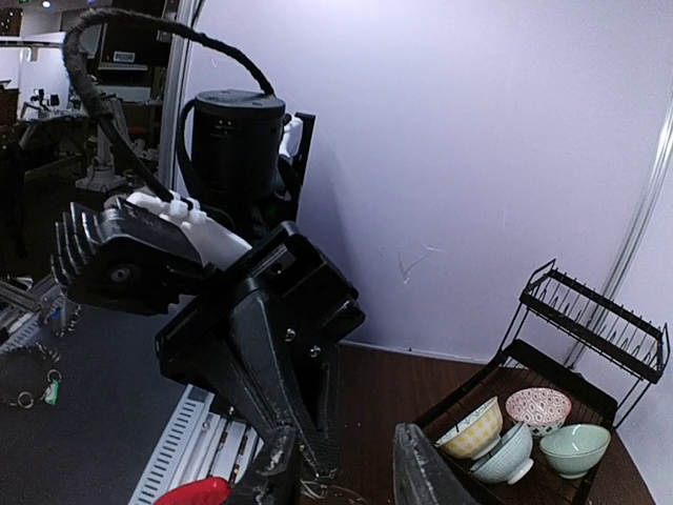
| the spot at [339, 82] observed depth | 573 millimetres |
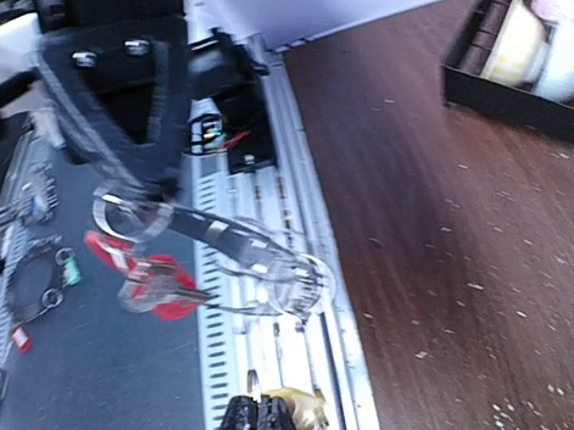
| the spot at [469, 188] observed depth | 420 millimetres |
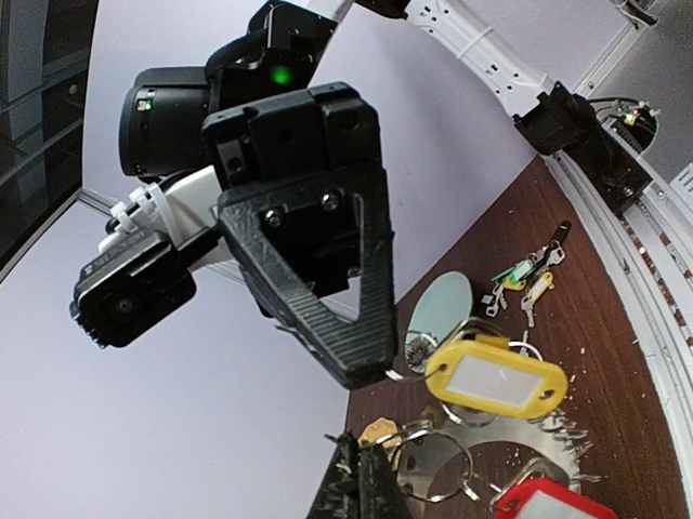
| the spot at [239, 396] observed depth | 781 millimetres |
